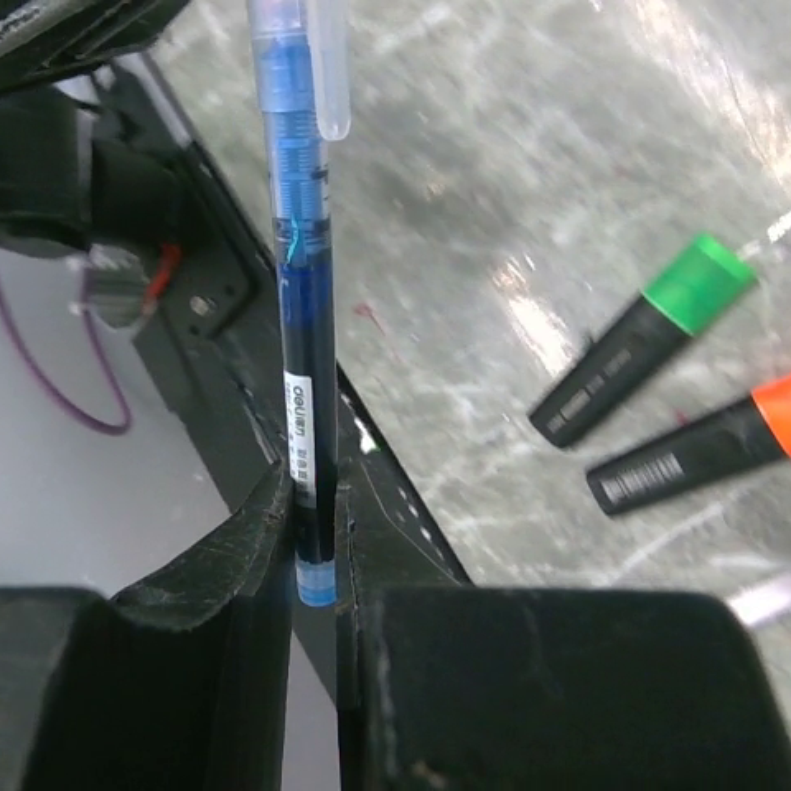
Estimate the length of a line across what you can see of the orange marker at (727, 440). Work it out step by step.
Physical span ≈ 2.5 cm
Opposite edges: (716, 411), (740, 472)
Span in pixels = √((740 - 716)² + (472 - 411)²) = 66 px
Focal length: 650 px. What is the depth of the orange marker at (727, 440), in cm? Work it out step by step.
Distance = focal length · physical span / span in pixels = 650 · 2.5 / 66 = 24.6 cm
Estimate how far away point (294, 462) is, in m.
0.123
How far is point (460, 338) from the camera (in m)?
0.324
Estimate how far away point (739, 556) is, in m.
0.261
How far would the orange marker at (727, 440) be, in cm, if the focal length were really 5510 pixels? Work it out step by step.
Distance = focal length · physical span / span in pixels = 5510 · 2.5 / 66 = 208.7 cm
